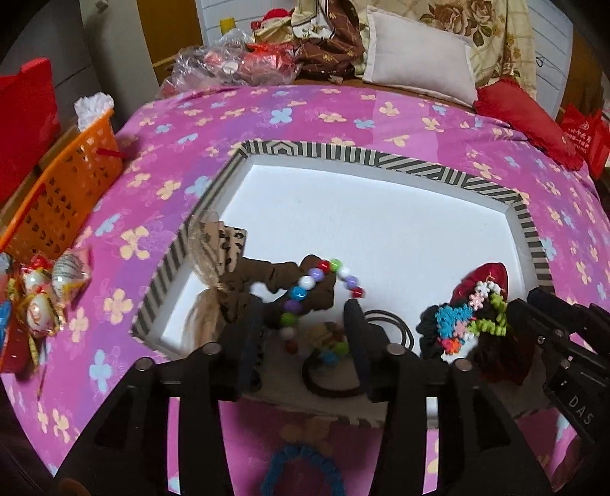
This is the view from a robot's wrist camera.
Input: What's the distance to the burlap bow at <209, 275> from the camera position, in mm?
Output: Its depth is about 151 millimeters.
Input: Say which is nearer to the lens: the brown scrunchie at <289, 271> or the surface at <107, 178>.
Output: The nearer one is the brown scrunchie at <289, 271>.
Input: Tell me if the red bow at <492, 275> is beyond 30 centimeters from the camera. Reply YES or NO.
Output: NO
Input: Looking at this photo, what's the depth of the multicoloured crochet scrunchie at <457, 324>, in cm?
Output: Close to 13.1 centimeters.
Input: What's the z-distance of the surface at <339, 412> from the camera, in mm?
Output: It's about 124 millimeters away.
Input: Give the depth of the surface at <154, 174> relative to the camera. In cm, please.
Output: About 29.5 centimeters.
